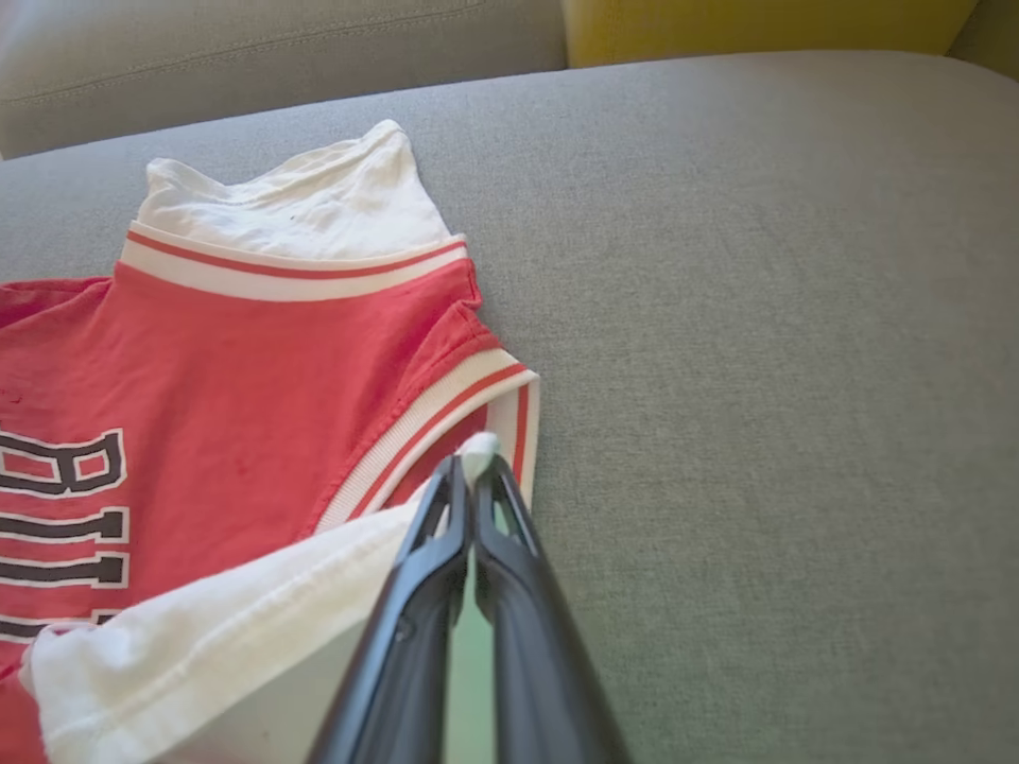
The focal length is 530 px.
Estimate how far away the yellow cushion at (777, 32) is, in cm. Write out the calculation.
Actual size ≈ 29.8 cm
Opposite edges: (567, 32), (956, 32)
Size in the image = 956 - 567 = 389 px
Depth = focal length × actual size / size in the image = 530 × 29.8 / 389 = 40.6 cm
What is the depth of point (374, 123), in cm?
32.4
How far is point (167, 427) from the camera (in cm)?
21.2
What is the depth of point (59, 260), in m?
0.28
